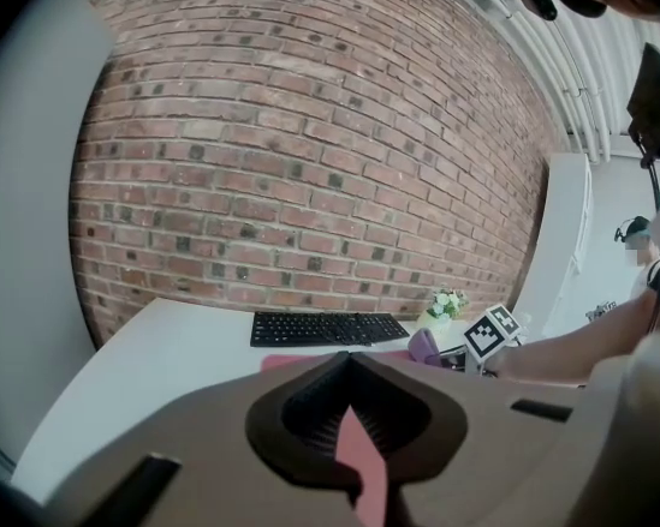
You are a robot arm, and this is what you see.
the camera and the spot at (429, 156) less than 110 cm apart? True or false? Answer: true
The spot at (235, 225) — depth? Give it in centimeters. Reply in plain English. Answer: Along the camera's viewing axis, the spot at (235, 225) is 43.7 cm out.
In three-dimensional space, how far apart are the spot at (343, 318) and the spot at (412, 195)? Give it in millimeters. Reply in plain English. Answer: distance from the spot at (343, 318) to the spot at (412, 195) is roughly 447 mm
